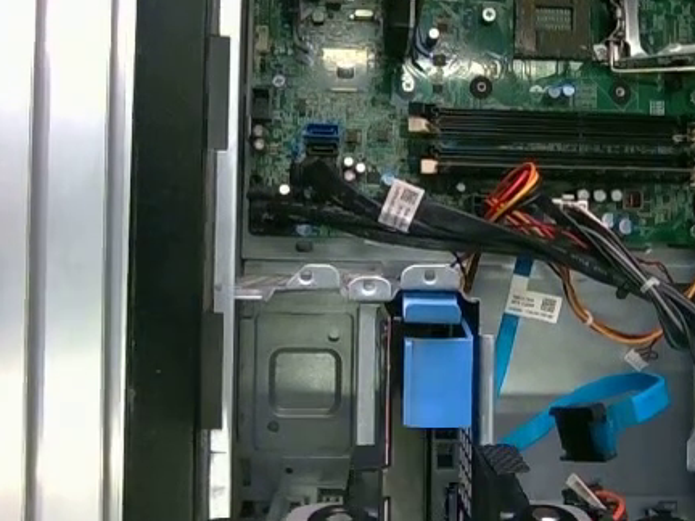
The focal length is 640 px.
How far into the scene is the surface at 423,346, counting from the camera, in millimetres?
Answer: I'd estimate 189 mm.
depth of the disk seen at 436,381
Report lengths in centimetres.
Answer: Looks like 18.9 cm.
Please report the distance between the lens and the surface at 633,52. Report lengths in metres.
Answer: About 0.317 m.
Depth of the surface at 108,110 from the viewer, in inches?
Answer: 13.7 in.
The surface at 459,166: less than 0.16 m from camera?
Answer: nope
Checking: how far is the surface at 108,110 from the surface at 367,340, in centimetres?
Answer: Straight line: 23.1 cm.
